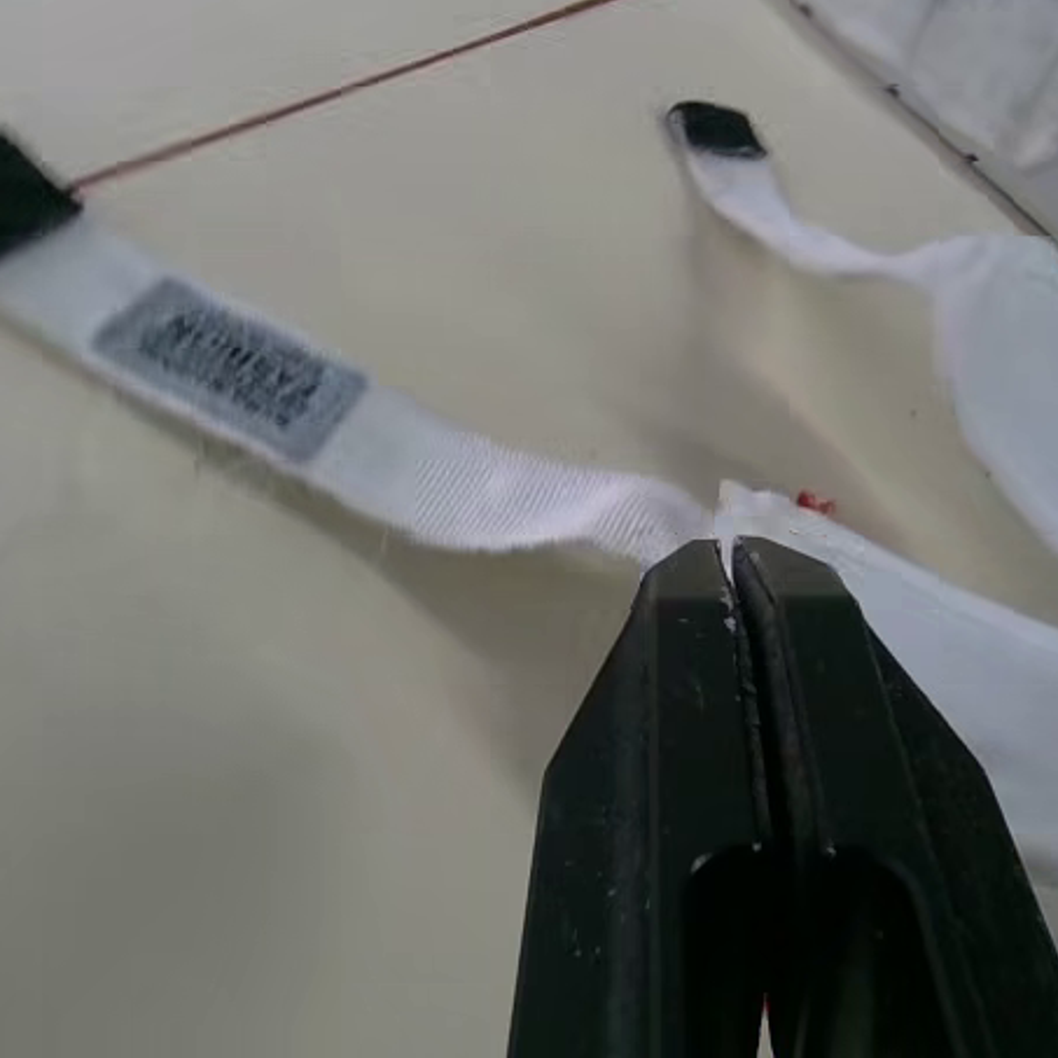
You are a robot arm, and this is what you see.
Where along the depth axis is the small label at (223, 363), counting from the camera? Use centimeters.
14.9 centimeters
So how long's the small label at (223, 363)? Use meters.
0.039 meters
